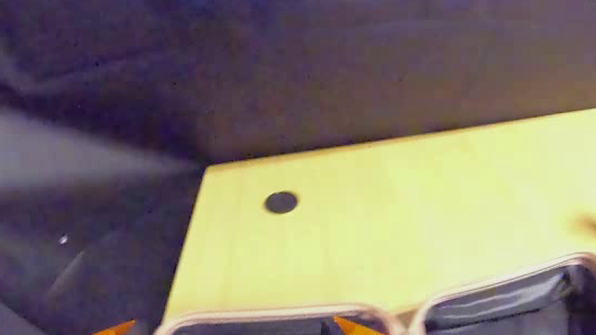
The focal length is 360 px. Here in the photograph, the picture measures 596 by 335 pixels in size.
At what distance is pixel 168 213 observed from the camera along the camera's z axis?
2.038 ft

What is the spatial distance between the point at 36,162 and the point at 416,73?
0.61m

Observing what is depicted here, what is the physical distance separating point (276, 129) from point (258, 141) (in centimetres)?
3.6

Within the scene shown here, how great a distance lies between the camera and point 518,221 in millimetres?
389

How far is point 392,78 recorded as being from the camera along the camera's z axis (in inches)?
18.84

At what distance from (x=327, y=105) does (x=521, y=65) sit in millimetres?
343

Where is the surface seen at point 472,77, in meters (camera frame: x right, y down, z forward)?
(0.276, -0.153, 0.484)

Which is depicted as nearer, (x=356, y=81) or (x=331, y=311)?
(x=331, y=311)

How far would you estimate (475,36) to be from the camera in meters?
0.43

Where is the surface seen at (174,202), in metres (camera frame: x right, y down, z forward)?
(-0.226, 0.075, 0.615)

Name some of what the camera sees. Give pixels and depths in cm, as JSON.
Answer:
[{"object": "wooden table", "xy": [463, 193], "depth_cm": 45.2}]

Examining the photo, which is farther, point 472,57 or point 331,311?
point 472,57

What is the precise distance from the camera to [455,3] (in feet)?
1.31

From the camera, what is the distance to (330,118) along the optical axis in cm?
52.0

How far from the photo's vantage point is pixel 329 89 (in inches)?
19.10

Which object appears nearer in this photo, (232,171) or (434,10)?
(434,10)

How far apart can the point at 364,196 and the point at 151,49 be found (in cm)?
36.6

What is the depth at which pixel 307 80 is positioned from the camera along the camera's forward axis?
0.47 meters
